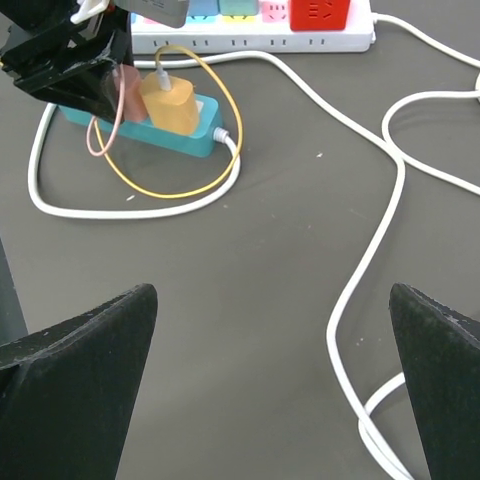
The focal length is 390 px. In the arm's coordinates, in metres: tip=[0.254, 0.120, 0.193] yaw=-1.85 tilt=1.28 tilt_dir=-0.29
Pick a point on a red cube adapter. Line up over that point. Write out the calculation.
Red cube adapter: pixel (332, 19)
Going straight down, the gripper lands at: (264, 357)
Error right in the picture ≈ 0.063 m
Error up in the picture ≈ 0.327 m
Picture right, in the arm's axes = (cos(yaw), sin(yaw)) = (cos(-1.85), sin(-1.85)) = (-0.276, -0.961)
Picture up, in the arm's axes = (-sin(yaw), cos(yaw)) = (0.961, -0.276)
Move = error right × picture right + error up × picture up = 0.063 × (-0.276, -0.961) + 0.327 × (0.961, -0.276) = (0.297, -0.151) m
Goal = tip + move = (0.254, 0.120) + (0.297, -0.151) = (0.551, -0.031) m
Distance to move = √(0.297² + (-0.151)²) = 0.333 m
Lined up before the move (within 0.02 m)? 0.333 ≥ 0.02, so no
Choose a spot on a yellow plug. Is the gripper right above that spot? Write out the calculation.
Yellow plug: pixel (172, 109)
Going straight down, the gripper lands at: (264, 357)
Error right in the picture ≈ -0.081 m
Error up in the picture ≈ 0.191 m
Picture right, in the arm's axes = (cos(yaw), sin(yaw)) = (cos(-1.85), sin(-1.85)) = (-0.276, -0.961)
Picture up, in the arm's axes = (-sin(yaw), cos(yaw)) = (0.961, -0.276)
Move = error right × picture right + error up × picture up = -0.081 × (-0.276, -0.961) + 0.191 × (0.961, -0.276) = (0.206, 0.025) m
Goal = tip + move = (0.254, 0.120) + (0.206, 0.025) = (0.460, 0.145) m
Distance to move = √(0.206² + 0.025²) = 0.208 m
Lined up (within 0.02 m)? 0.208 ≥ 0.02, so no
